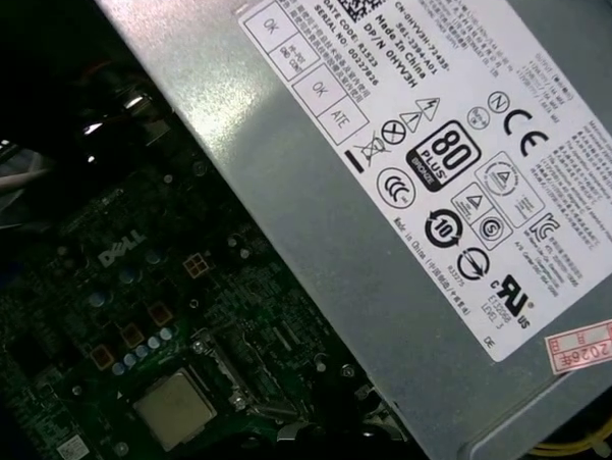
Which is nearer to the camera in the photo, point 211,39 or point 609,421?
point 211,39

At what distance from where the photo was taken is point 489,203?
0.073 m

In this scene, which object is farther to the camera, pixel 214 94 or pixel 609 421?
pixel 609 421

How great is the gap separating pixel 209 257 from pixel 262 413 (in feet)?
0.283

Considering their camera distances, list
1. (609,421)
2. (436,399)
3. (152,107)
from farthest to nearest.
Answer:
(152,107)
(609,421)
(436,399)

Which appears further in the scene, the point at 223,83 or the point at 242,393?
the point at 242,393

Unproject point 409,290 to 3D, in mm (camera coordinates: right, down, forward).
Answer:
(19, 11, 72)

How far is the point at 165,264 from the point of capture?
212 mm

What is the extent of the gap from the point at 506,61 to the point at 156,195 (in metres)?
0.182

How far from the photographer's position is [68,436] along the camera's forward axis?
20.7 cm

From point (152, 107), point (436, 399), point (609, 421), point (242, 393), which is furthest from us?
point (242, 393)

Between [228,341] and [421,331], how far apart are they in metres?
0.157

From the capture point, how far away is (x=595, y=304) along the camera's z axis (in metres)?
0.072

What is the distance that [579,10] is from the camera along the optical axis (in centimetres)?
7.5

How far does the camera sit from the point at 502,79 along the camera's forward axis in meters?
0.074

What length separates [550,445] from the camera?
0.511ft

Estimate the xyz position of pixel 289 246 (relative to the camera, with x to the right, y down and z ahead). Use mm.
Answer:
(-3, 3, 72)

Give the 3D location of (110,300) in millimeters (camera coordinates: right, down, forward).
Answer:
(-102, 37, 210)

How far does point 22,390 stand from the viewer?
207 mm

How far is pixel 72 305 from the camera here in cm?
21.0

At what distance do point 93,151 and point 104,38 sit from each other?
61mm

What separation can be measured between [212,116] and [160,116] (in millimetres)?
130

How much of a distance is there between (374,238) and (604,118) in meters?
0.048
